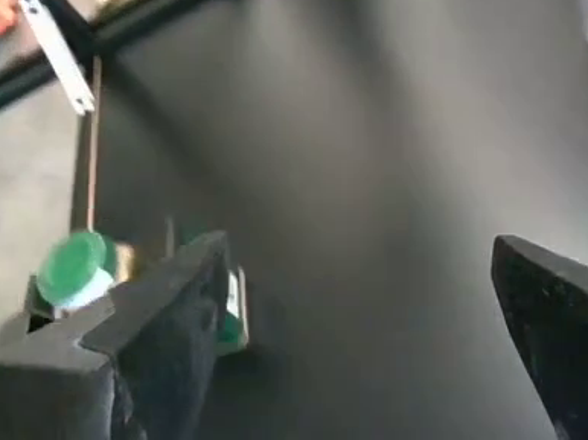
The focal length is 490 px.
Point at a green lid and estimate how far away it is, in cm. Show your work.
Pixel: (83, 255)
Edge pixels: (36, 284), (113, 244)
Span in the image = √((113 - 36)² + (284 - 244)²) = 87 px
Real span ≈ 5.1 cm
Depth = focal length · real span / span in the image = 490 · 5.1 / 87 = 28.7 cm
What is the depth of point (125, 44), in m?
0.666
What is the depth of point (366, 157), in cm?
38.8
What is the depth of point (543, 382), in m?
0.088
